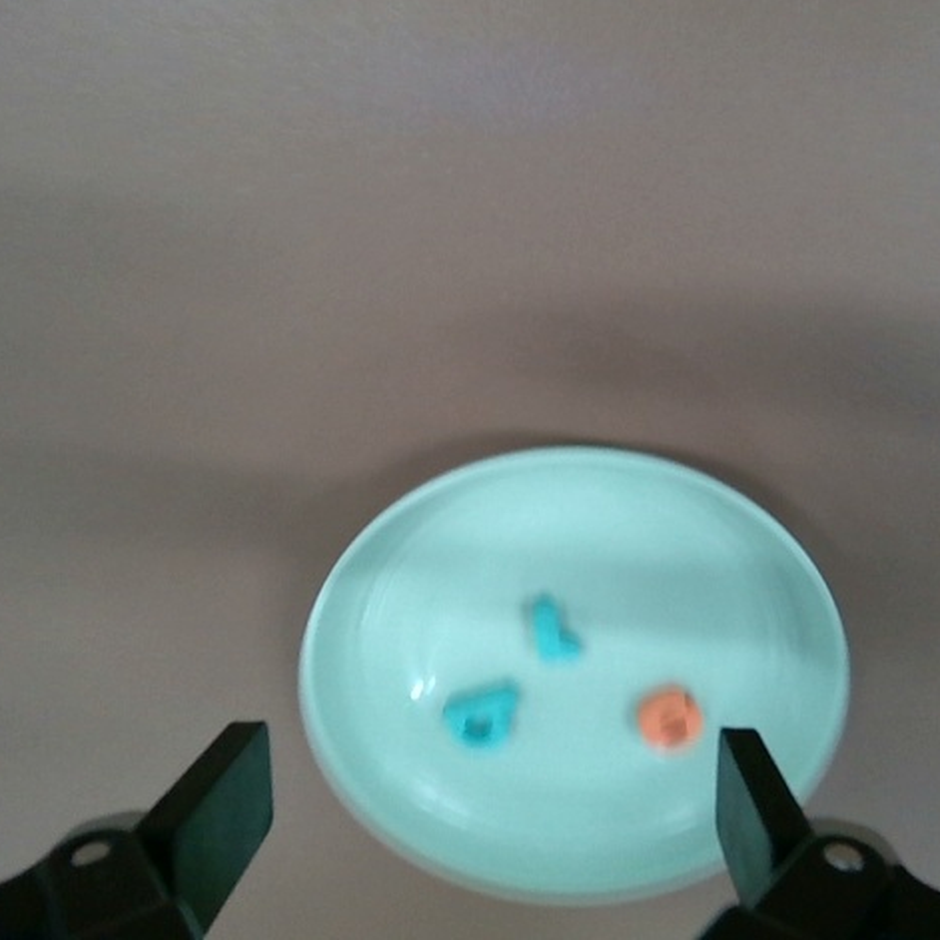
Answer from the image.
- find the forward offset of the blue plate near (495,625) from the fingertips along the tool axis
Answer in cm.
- Approximately 13.4 cm.
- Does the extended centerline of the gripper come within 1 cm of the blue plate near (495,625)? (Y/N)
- N
